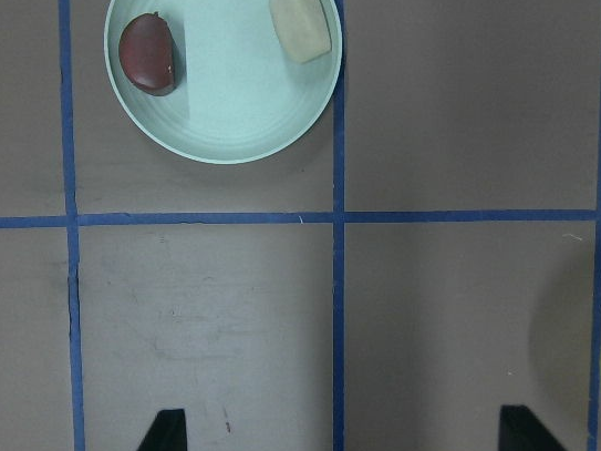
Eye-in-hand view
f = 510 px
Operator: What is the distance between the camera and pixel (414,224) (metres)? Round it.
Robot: Looks like 0.47 metres.
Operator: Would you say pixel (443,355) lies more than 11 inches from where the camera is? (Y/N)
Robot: Y.
